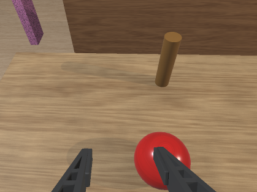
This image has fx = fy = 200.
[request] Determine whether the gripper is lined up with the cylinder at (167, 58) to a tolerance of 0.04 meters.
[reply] no
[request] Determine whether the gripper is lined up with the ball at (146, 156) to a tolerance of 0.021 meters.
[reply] no
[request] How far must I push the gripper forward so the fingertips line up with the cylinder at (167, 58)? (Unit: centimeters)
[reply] 12.2
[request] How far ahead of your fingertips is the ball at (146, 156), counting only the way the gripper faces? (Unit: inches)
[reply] 1.6
